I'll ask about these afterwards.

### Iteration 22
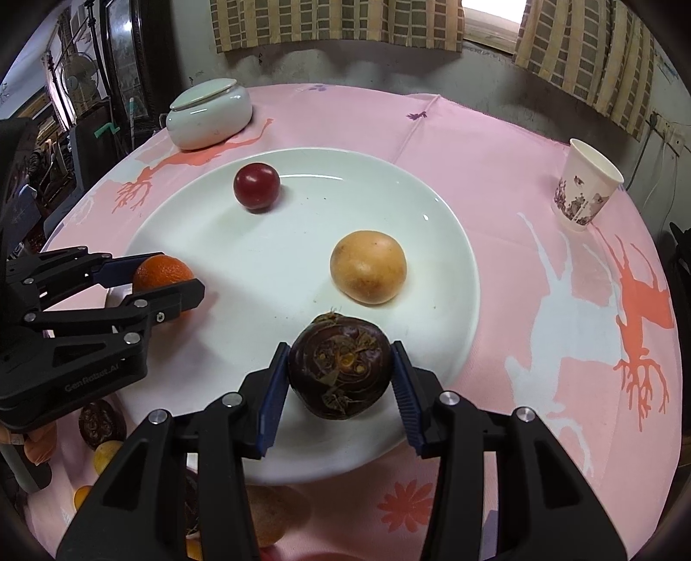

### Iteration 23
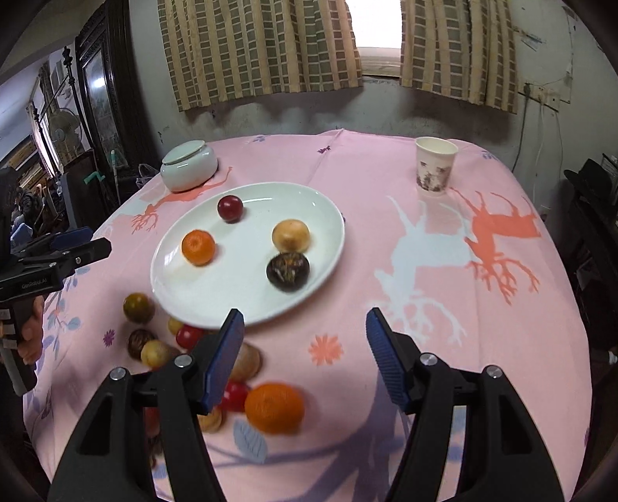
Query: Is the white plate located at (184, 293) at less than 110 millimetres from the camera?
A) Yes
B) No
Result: B)
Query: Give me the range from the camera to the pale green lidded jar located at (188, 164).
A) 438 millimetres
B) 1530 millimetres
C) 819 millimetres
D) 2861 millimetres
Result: A)
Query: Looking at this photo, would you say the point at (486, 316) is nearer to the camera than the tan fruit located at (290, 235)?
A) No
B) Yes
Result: B)
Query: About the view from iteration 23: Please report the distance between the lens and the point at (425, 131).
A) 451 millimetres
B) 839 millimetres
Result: B)
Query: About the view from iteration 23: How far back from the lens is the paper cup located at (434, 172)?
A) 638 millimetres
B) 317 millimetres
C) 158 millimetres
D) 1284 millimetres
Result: B)
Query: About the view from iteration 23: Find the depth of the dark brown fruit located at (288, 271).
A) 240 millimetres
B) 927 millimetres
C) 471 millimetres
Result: A)
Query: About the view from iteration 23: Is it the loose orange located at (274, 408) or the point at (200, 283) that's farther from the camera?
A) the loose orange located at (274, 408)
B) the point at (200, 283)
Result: B)
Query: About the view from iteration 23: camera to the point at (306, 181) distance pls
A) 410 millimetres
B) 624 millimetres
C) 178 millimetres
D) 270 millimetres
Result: A)
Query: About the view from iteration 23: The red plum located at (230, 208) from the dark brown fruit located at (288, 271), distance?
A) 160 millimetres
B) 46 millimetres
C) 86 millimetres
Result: A)
